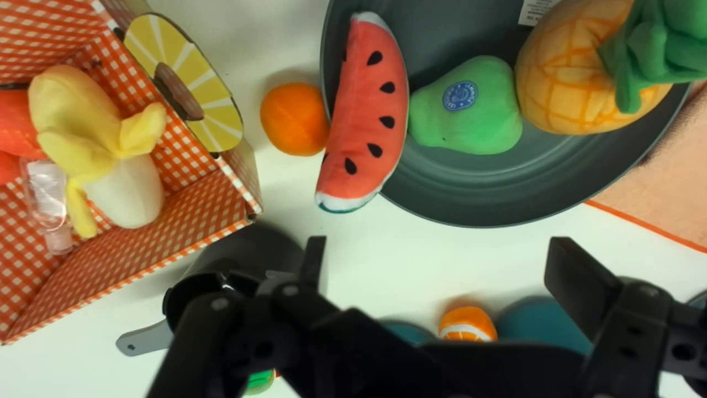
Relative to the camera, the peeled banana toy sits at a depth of 11.5 inches.
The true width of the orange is 1.9 inches.
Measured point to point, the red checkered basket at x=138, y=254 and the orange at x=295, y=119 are 6.3 inches apart.
